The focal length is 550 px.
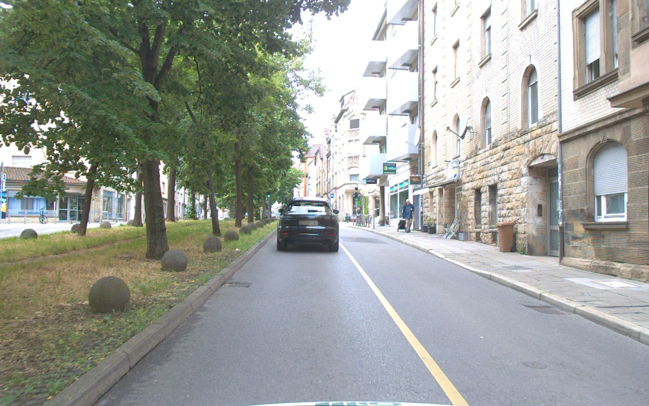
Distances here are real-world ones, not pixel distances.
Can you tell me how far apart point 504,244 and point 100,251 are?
12.1 metres

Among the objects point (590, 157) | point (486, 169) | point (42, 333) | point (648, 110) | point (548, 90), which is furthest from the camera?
point (486, 169)

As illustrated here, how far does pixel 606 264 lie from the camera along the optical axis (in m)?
12.0

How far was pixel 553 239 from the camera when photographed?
16675mm

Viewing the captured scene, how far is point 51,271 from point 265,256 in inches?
251

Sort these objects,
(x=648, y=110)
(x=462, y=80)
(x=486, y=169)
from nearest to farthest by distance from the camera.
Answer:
(x=648, y=110) → (x=486, y=169) → (x=462, y=80)

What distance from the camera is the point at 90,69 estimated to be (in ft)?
32.9

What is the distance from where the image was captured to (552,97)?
50.4ft

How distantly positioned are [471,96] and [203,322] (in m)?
18.4

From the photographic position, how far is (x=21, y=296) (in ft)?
24.6

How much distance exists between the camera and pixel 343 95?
76.6 m

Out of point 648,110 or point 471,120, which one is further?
point 471,120

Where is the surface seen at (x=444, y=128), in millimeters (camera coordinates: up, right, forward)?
(3343, 5661, 26994)

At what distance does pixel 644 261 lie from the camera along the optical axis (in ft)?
35.6

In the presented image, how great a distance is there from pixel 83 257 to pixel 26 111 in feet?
11.6

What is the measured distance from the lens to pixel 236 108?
13.2m

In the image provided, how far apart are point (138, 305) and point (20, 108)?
4.97 metres

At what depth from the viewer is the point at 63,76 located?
1081 centimetres

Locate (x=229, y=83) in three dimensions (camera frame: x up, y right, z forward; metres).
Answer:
(2.72, -2.46, 13.39)

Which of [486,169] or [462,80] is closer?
[486,169]

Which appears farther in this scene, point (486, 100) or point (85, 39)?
point (486, 100)

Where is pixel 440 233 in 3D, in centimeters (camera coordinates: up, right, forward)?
(-164, 560, 2770)

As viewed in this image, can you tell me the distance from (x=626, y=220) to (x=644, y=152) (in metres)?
1.55
